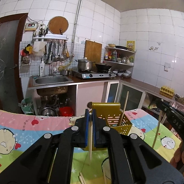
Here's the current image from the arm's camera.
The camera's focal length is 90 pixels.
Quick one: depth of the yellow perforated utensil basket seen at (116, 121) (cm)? 32.6 cm
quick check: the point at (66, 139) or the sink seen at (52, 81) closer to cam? The point at (66, 139)
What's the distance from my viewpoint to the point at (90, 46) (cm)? 160.6 cm
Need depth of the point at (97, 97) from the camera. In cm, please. 150.7 cm
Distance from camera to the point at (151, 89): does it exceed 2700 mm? No
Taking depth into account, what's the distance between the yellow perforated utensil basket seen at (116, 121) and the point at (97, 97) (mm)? 1181 mm
